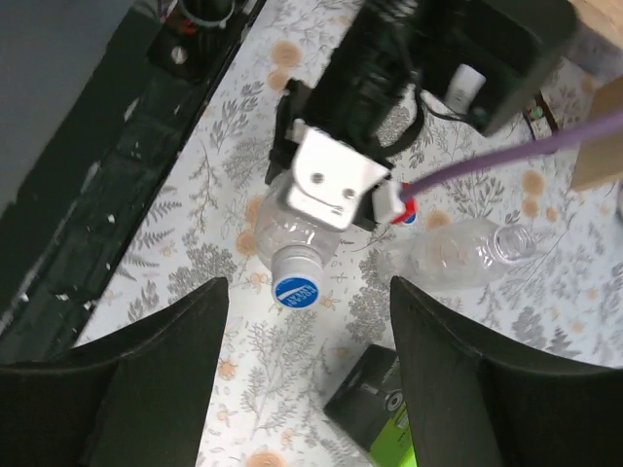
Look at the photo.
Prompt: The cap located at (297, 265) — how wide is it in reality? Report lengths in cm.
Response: Approximately 2.8 cm.

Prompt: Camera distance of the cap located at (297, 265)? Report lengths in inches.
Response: Approximately 8.5 in.

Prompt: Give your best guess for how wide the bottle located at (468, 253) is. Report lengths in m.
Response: Approximately 0.061 m.

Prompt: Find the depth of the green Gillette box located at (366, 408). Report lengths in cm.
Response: Approximately 36.1 cm.

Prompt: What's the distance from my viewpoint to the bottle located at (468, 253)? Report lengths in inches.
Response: Approximately 12.7 in.

